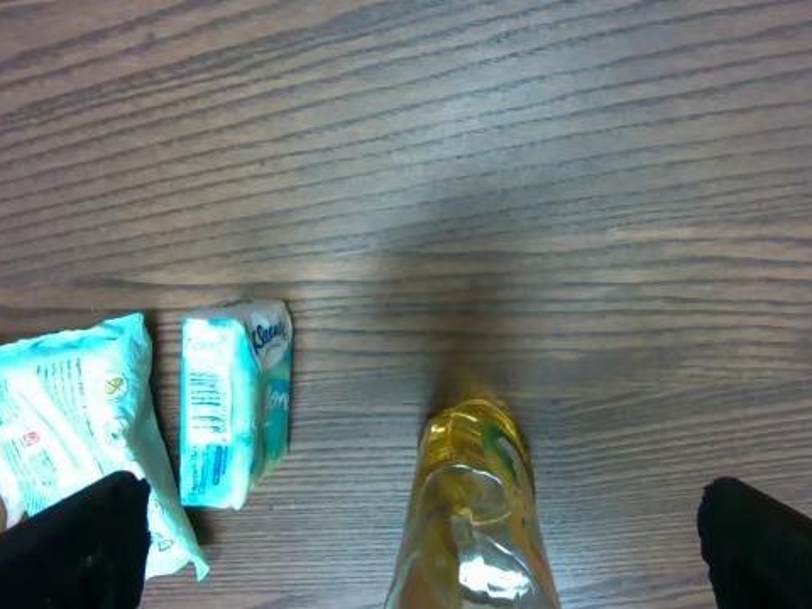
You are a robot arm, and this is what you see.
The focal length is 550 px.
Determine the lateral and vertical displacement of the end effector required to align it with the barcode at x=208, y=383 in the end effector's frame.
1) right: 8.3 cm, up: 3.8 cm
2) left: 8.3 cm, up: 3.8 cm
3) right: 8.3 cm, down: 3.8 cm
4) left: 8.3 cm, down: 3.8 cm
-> 4
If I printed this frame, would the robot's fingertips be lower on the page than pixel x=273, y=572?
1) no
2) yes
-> 1
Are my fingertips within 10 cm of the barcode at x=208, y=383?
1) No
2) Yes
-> 1
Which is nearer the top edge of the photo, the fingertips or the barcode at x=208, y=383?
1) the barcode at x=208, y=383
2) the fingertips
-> 1
